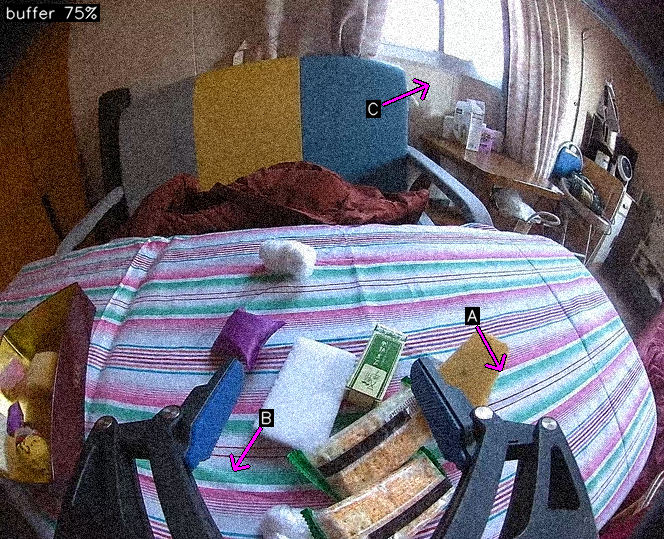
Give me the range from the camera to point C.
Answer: About 832 mm
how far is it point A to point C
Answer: About 1261 mm
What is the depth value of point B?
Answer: About 155 mm
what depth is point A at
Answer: About 163 mm
